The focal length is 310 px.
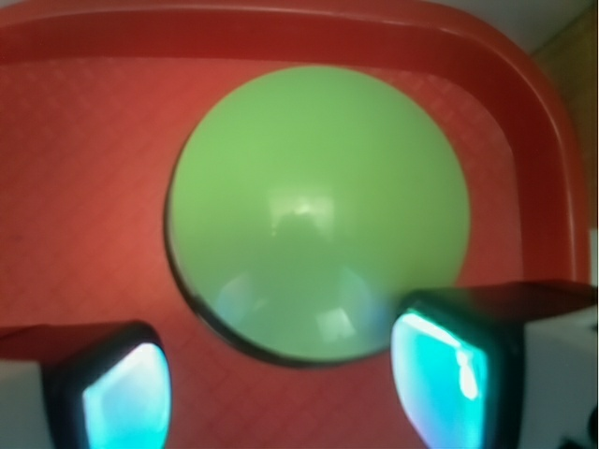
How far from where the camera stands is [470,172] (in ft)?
0.358

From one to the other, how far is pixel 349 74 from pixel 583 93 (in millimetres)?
94

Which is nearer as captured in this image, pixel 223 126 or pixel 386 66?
pixel 223 126

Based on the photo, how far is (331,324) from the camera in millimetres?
65

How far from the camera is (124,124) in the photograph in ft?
0.331

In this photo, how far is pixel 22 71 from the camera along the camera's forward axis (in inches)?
3.90

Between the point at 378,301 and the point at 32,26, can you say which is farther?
the point at 32,26

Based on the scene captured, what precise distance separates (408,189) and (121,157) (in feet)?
0.290

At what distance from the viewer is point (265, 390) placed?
96 mm

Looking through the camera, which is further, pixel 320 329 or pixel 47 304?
pixel 47 304

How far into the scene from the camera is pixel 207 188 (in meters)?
0.067

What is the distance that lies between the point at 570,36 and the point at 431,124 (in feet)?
0.289

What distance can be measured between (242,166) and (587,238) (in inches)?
4.55

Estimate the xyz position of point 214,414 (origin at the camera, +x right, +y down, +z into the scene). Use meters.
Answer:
(-0.022, 0.058, 0.094)

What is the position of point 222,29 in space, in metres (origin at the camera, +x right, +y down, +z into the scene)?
(-0.020, -0.065, 0.098)

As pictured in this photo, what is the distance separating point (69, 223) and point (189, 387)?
0.212ft

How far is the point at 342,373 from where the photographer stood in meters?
0.099

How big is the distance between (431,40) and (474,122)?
0.034 metres

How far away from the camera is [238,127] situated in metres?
0.069

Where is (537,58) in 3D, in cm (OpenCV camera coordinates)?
(10.3, -7.0, 11.3)

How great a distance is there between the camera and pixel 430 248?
0.227 ft
